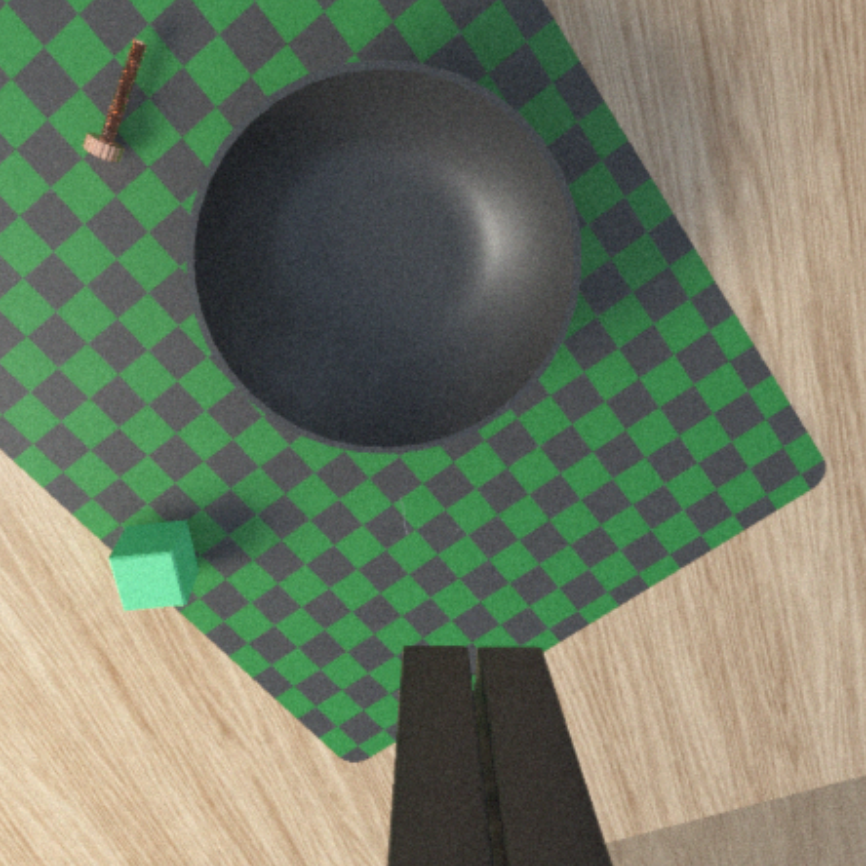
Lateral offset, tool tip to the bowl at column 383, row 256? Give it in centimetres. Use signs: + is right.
-1.6

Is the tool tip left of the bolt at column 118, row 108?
nope

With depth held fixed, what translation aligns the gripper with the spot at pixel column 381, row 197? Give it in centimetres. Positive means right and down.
-1.6, -2.6

